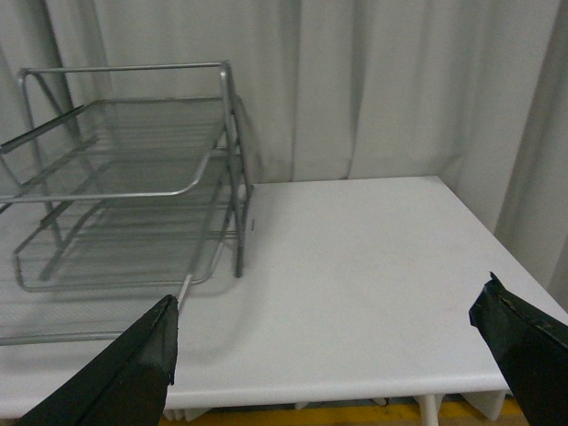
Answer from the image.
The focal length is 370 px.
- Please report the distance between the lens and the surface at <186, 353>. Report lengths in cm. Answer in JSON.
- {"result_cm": 40.0}
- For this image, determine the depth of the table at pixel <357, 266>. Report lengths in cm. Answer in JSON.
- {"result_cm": 51.8}
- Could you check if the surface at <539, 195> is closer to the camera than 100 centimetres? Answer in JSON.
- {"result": true}
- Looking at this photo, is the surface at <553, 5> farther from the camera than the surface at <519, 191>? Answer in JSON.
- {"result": false}
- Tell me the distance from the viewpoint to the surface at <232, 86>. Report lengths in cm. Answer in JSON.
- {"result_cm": 47.5}
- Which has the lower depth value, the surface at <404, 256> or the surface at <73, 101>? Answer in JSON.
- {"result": "surface at <404, 256>"}
